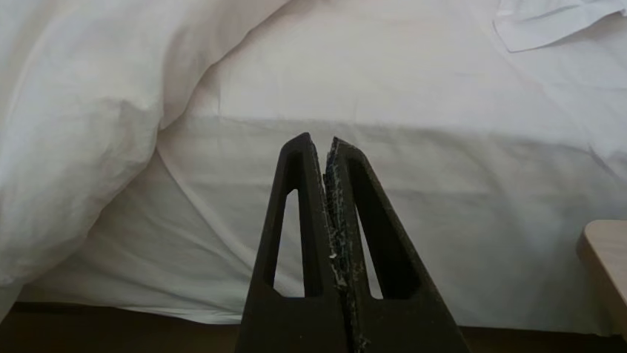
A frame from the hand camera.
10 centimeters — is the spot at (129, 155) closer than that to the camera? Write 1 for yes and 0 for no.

0

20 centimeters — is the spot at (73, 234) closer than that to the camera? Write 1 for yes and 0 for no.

0

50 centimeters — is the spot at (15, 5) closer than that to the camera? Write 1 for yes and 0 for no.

1

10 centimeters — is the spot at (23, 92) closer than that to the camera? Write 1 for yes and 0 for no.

0

